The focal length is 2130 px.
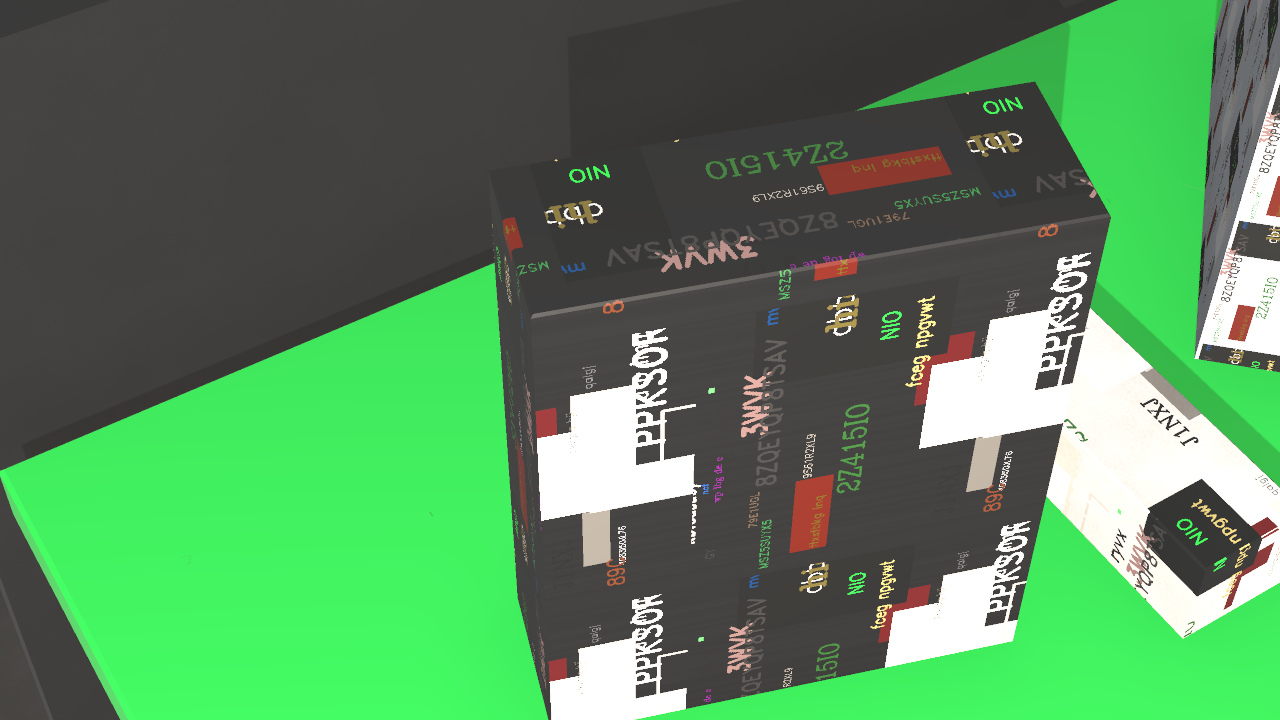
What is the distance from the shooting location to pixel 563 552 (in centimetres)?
63.1

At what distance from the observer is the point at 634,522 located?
629 mm

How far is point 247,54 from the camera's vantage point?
2.474ft

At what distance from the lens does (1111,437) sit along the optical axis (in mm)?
740

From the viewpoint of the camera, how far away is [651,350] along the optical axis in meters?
0.574

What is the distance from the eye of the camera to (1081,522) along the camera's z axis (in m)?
0.758

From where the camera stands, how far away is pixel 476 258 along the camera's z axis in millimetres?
892

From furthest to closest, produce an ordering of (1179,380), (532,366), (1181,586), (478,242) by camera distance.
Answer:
(478,242)
(1179,380)
(1181,586)
(532,366)

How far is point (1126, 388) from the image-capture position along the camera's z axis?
0.755 metres

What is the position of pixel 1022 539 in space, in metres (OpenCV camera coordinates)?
(0.123, 0.058, 0.685)

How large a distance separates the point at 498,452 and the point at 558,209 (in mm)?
222

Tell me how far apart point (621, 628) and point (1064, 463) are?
0.602ft

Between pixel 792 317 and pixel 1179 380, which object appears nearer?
pixel 792 317

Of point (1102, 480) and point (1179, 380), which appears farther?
point (1179, 380)

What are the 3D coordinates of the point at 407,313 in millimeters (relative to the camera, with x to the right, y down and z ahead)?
(-91, -18, 833)

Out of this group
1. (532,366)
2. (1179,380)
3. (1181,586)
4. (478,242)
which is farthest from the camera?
(478,242)

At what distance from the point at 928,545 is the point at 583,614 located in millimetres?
112

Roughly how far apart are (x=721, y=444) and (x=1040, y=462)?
0.110 m

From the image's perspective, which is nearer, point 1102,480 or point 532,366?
point 532,366

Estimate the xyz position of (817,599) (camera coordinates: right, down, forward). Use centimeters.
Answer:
(5.7, 7.7, 68.2)

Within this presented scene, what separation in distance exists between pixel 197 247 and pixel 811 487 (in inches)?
11.22

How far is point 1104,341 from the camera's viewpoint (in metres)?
0.770

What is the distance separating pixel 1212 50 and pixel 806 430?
41.5cm
